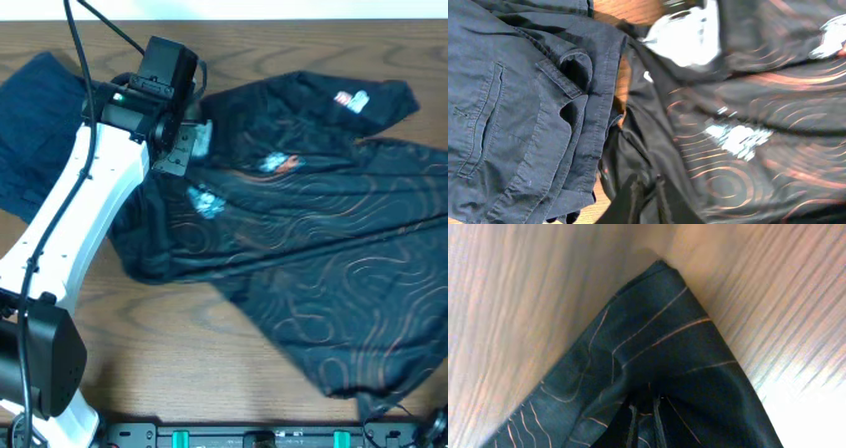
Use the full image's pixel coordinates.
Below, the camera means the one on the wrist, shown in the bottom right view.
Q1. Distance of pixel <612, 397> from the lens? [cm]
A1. 10.0 centimeters

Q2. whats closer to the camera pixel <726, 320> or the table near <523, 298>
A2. pixel <726, 320>

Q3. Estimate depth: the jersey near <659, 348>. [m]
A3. 0.092 meters

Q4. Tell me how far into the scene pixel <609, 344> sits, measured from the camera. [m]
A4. 0.099 meters

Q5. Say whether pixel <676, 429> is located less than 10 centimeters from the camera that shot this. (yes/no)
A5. yes

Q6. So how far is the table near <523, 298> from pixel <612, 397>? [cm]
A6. 7.4 centimeters

